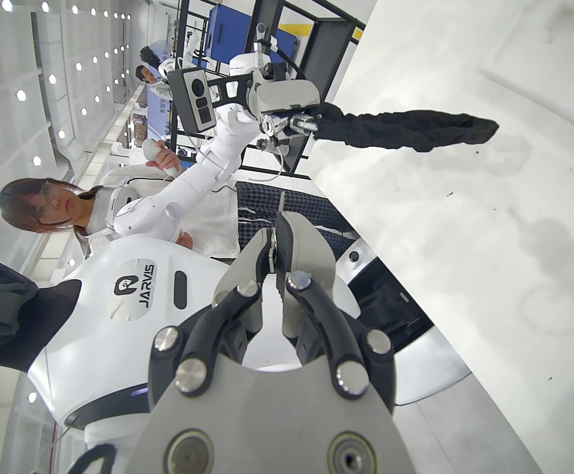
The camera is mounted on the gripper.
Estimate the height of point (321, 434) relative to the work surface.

18.1in.

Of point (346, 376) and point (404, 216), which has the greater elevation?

Point (346, 376).

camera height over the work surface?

19.3in.

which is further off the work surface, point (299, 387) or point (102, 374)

Point (102, 374).

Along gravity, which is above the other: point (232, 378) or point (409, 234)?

Point (232, 378).

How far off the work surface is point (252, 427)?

18.6in.

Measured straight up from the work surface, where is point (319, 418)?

18.0in.

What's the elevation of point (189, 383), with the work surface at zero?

19.1in.

